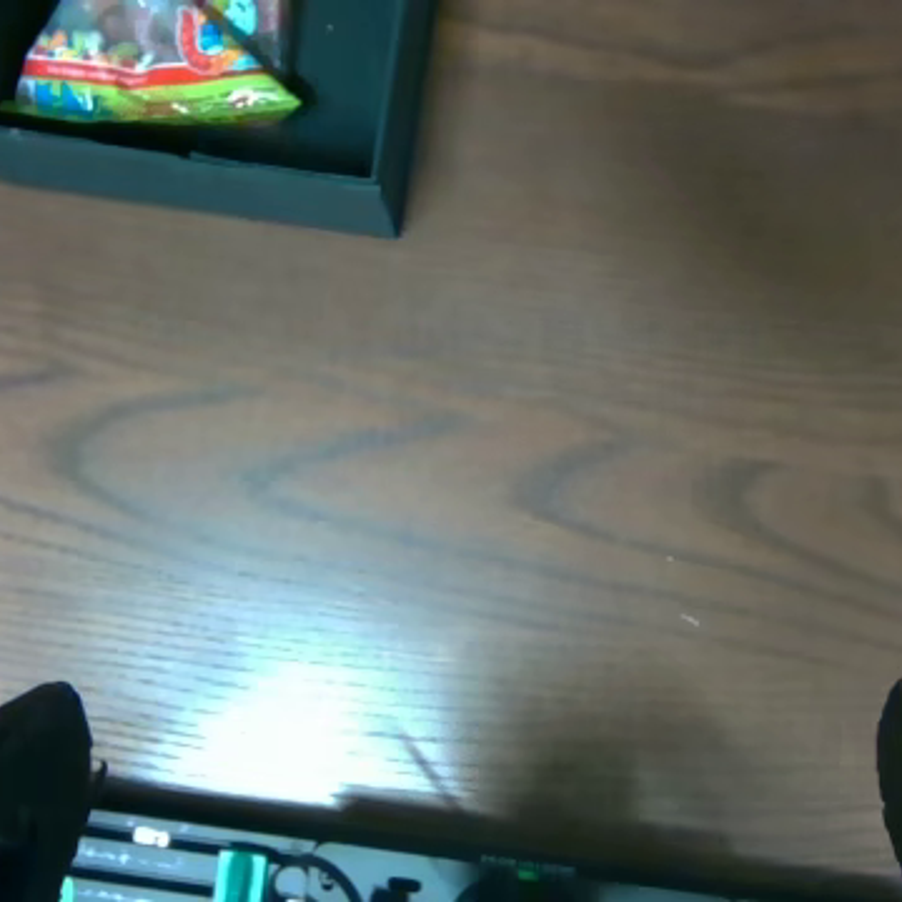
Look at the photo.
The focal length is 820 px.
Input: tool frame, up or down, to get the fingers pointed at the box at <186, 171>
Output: up
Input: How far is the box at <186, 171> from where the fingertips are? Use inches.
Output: 12.6in
